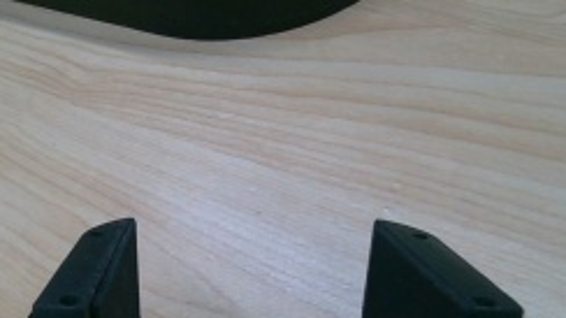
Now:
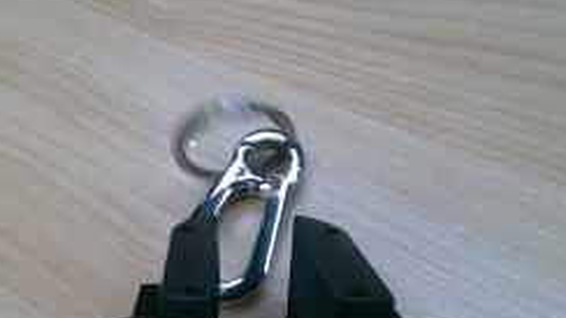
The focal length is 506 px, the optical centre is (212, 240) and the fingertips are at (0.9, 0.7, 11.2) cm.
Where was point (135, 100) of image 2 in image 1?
[50, 155]
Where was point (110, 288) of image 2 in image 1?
[15, 305]
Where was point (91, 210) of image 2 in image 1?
[6, 243]
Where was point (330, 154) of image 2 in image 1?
[200, 187]
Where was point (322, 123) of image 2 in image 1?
[196, 163]
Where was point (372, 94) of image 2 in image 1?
[238, 138]
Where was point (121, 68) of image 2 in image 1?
[42, 130]
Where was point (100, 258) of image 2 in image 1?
[10, 282]
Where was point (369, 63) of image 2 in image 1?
[239, 114]
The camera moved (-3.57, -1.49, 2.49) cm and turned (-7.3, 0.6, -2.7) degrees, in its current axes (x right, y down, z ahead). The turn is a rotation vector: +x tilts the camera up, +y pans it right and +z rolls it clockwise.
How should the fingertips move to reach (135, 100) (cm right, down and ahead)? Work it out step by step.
In image 1: (50, 155)
Lens distortion: small
With the camera's turn undone = (50, 155) rotated by (7.3, -0.6, 2.7) degrees = (45, 78)
Shift in x = 45 - 135 = -90 px
Pixels from centre = 45 - 212 = -167 px
Depth = (focal length * move right - pixels from centre * move ahead) / shift = (506 * (-3.57) - (-167) * 2.49) / (-90) = (-1806.42 - (-415.83)) / (-90) = -1390.59 / (-90) = 15.5 cm
Right of the camera = (x - centre x) * depth / focal length = (135 - 212) * 15.5 / 506 = -2.4 cm
Down from the camera = (y - centre y) * depth / focal length = (100 - 240) * 15.5 / 506 = -4.3 cm
From the fingertips = (right, down, depth) - fingertips = (-2.4, -4.3, 15.5) - (0.9, 0.7, 11.2) = (-3.3, -5.0, 4.3) cm
Is that point where the fingertips would close? no
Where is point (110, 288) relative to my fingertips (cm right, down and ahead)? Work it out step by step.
In image 1: (15, 305)
Lens distortion: small
With the camera's turn undone = (15, 305) rotated by (7.3, -0.6, 2.7) degrees = (9, 231)
Shift in x = 9 - 110 = -101 px
Pixels from centre = 9 - 212 = -203 px
Depth = (focal length * move right - pixels from centre * move ahead) / shift = (506 * (-3.57) - (-203) * 2.49) / (-101) = (-1806.42 - (-505.47)) / (-101) = -1300.95 / (-101) = 12.9 cm
Right of the camera = (x - centre x) * depth / focal length = (110 - 212) * 12.9 / 506 = -2.6 cm
Down from the camera = (y - centre y) * depth / focal length = (288 - 240) * 12.9 / 506 = 1.2 cm
From the fingertips = (right, down, depth) - fingertips = (-2.6, 1.2, 12.9) - (0.9, 0.7, 11.2) = (-3.5, 0.5, 1.7) cm
Is that point where the fingertips would close? maybe
